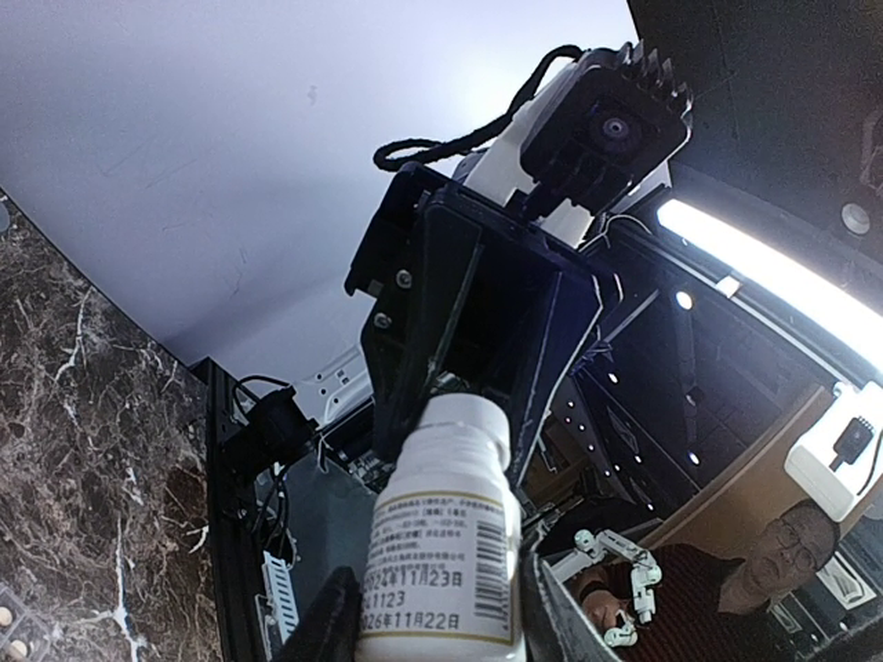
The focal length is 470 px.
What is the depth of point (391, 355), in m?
0.168
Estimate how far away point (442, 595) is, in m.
0.073
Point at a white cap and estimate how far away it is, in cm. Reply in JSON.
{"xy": [467, 410], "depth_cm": 11.5}
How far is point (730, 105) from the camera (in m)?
2.238
